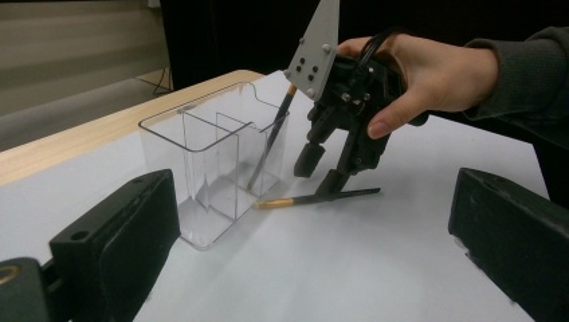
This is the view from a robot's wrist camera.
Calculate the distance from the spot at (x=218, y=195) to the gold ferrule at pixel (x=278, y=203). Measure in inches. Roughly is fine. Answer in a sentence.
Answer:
The straight-line distance between the spot at (x=218, y=195) and the gold ferrule at pixel (x=278, y=203) is 3 in.
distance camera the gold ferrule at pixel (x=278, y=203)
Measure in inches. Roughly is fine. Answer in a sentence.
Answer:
The distance from the camera to the gold ferrule at pixel (x=278, y=203) is 12 in.
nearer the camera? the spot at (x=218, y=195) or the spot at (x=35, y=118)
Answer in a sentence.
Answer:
Comparing the spot at (x=218, y=195) and the spot at (x=35, y=118), the smaller distance from the camera belongs to the spot at (x=218, y=195).
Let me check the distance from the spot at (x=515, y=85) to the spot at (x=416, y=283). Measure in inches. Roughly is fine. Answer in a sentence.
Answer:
The spot at (x=416, y=283) lies at a distance from the spot at (x=515, y=85) of about 7 in.
